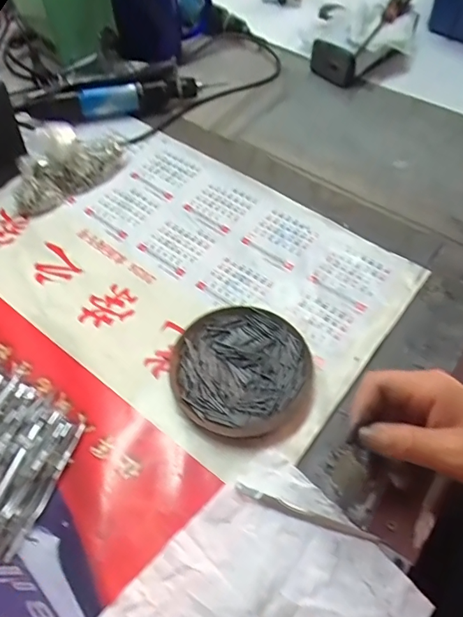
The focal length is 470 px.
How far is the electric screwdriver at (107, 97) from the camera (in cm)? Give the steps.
Edges: (14, 106), (223, 84)
Actual size across the view: about 26.6 cm
Size in the image = sqrt((223 - 14)^2 + (106 - 84)^2) = 210 px
Distance = focal length * actual size / size in the image = 470 * 26.6 / 210 = 59.5 cm
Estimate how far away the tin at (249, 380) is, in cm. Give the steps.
Edges: (169, 371), (313, 371)
Actual size across the view: about 12.3 cm
Size in the image = 313 - 169 = 144 px
Distance = focal length * actual size / size in the image = 470 * 12.3 / 144 = 40.1 cm
